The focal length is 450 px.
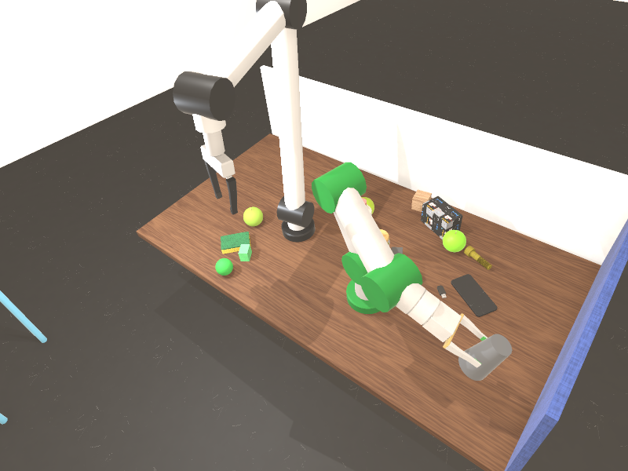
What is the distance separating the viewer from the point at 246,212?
160.2cm

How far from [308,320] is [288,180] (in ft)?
1.439

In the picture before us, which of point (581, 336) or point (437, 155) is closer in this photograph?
point (581, 336)

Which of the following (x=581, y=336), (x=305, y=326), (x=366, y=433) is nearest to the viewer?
(x=581, y=336)

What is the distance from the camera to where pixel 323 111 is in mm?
1779

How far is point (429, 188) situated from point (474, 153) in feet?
0.828

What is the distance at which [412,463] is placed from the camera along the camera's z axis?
1628 millimetres

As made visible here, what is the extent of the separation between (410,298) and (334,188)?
12.75 inches

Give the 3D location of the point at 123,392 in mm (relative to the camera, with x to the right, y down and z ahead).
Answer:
(-810, 670, 1920)

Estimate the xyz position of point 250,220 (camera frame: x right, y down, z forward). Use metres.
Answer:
(-0.226, -0.054, 1.594)

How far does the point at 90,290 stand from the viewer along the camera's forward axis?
91.79 inches

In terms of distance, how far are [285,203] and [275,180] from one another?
33.7 centimetres

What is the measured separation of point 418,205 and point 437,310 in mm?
645

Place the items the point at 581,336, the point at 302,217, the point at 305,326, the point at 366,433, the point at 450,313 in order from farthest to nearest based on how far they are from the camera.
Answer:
1. the point at 366,433
2. the point at 302,217
3. the point at 305,326
4. the point at 450,313
5. the point at 581,336

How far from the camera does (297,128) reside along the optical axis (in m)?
1.311

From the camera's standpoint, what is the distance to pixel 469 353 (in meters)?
1.022

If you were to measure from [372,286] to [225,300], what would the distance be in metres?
1.330

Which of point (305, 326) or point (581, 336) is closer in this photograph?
point (581, 336)

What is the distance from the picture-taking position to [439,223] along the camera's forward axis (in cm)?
148.2

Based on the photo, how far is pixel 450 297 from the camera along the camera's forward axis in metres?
1.351

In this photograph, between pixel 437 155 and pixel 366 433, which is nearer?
pixel 437 155

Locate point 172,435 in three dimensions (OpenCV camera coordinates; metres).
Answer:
(-0.558, 0.786, 1.777)

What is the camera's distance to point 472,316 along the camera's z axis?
1.299 metres
